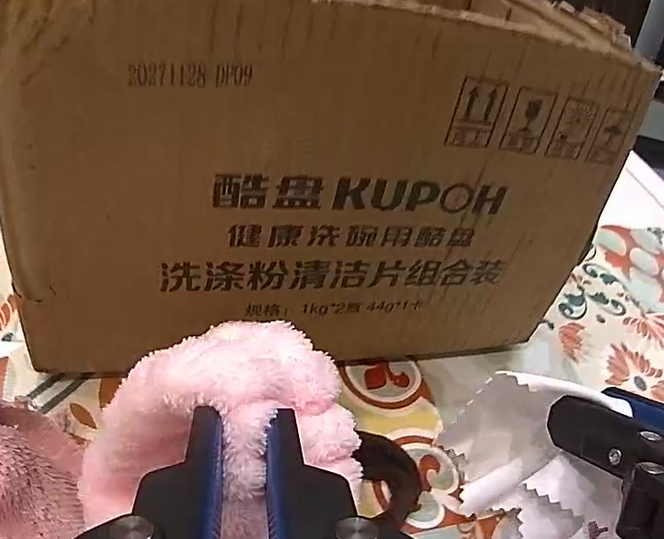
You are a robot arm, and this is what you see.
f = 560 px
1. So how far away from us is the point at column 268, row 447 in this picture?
around 4.2 inches
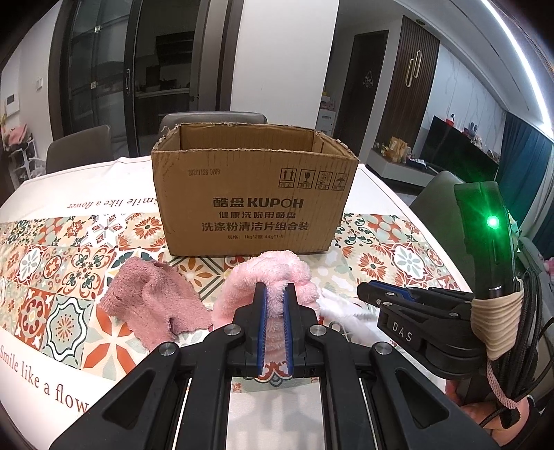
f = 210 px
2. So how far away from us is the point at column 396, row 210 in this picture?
around 18.7 inches
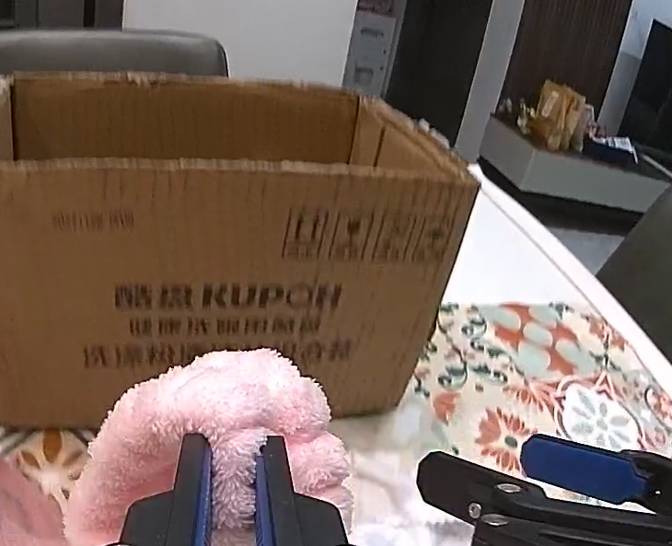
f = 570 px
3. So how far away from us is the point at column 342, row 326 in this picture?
around 11.0 inches
